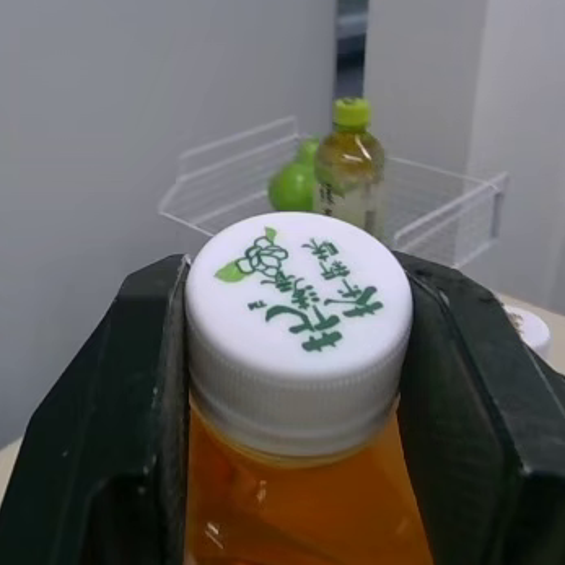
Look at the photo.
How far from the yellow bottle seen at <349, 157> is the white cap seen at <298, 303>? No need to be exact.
Somewhere around 47 cm.
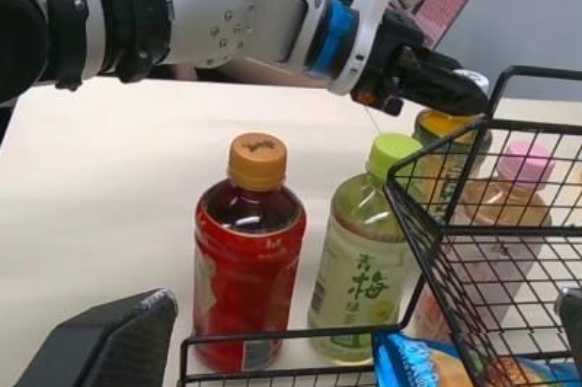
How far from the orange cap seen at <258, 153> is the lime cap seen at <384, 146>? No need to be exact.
Somewhere around 7 cm.
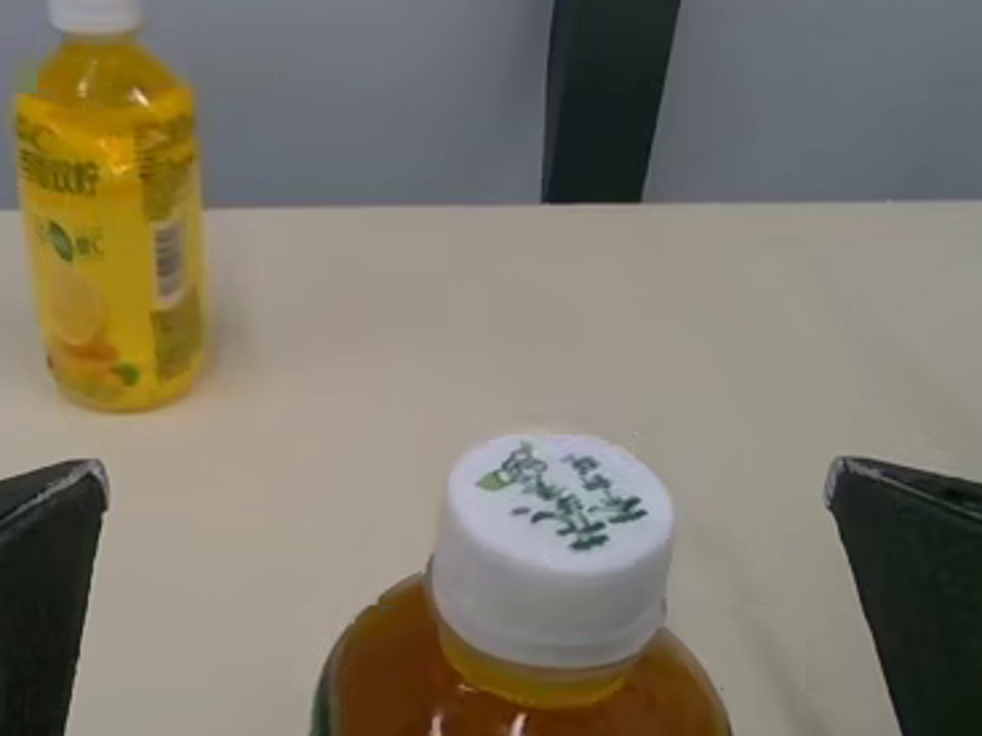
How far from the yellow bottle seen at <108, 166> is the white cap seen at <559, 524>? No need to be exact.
Somewhere around 26 cm.
